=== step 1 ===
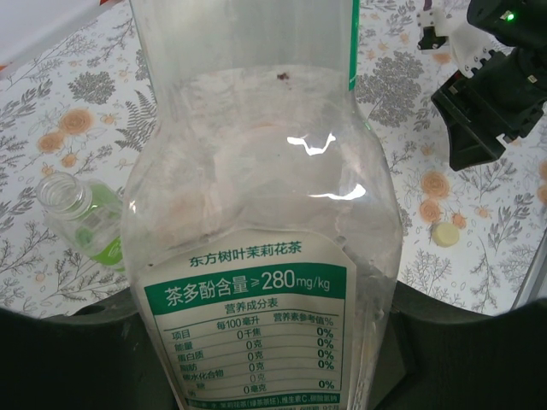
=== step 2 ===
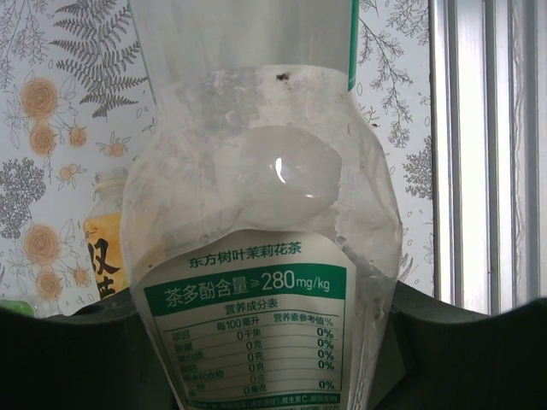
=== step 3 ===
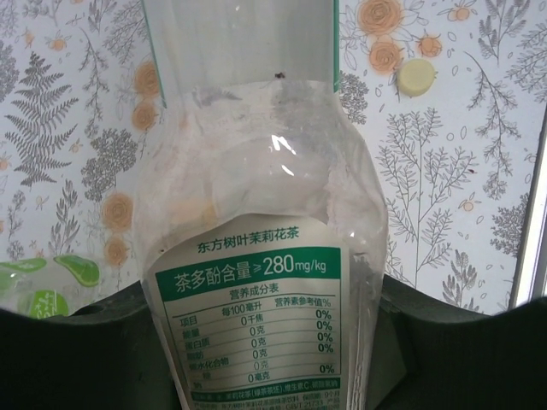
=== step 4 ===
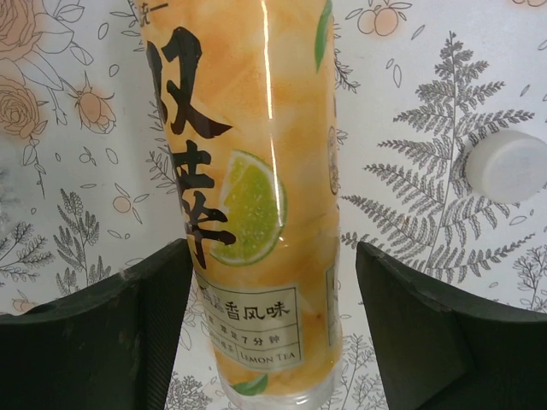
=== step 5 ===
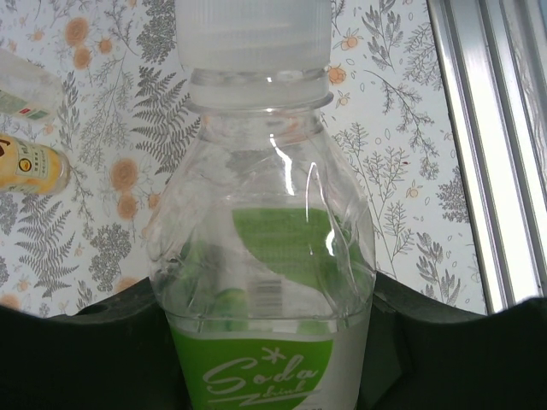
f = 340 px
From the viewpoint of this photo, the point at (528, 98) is 12.0 inches away.
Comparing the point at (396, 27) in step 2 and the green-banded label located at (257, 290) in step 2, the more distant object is the point at (396, 27) in step 2.
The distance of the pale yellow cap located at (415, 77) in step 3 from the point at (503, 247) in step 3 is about 6.5 inches.
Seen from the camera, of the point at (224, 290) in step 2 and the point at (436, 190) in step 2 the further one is the point at (436, 190) in step 2.
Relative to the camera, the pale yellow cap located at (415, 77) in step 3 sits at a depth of 11.7 inches.
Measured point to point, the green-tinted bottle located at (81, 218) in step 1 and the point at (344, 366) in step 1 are 9.7 inches apart.
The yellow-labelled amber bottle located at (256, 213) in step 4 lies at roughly 4.2 inches from the camera.
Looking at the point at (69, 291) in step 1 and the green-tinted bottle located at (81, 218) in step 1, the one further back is the point at (69, 291) in step 1.
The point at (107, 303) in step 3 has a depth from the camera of 3.1 inches.
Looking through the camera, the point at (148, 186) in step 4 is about 6.6 inches away.
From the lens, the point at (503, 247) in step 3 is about 11.0 inches away.
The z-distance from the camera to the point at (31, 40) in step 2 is 13.0 inches.
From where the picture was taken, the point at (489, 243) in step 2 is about 11.1 inches away.
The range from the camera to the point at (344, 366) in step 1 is 3.2 inches.
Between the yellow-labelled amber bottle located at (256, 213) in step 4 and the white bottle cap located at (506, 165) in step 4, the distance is 4.8 inches.
